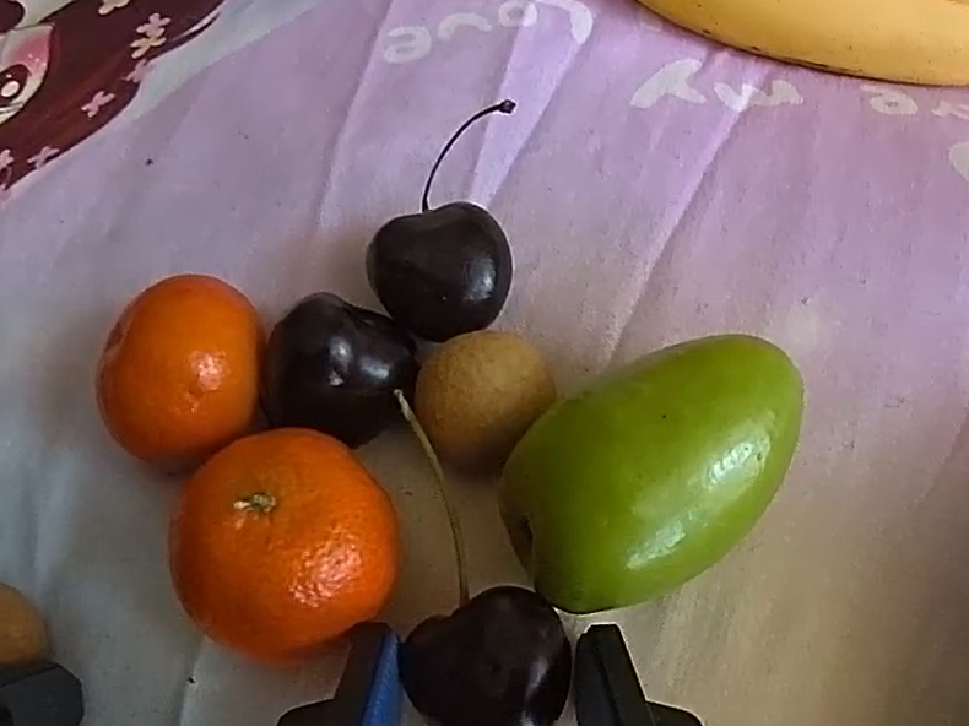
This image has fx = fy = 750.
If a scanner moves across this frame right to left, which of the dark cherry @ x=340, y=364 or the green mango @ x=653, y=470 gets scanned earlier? the green mango
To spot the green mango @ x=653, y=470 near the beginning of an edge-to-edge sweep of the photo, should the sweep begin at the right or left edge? right
